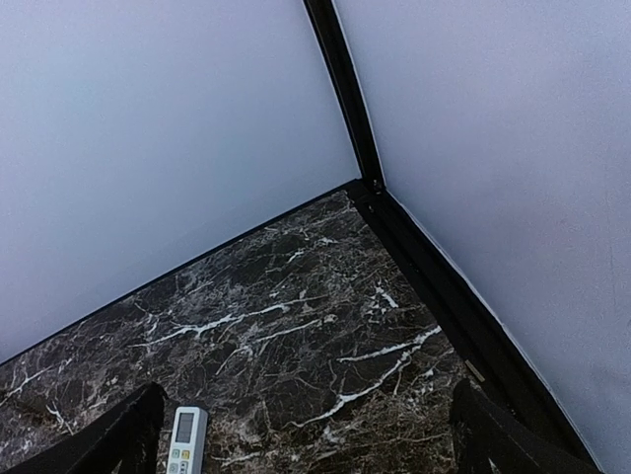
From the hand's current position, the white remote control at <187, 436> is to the left.
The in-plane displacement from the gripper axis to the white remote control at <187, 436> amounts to 13.4 cm to the left and 25.1 cm down.
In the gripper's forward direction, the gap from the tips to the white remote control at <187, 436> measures 12.9 cm.
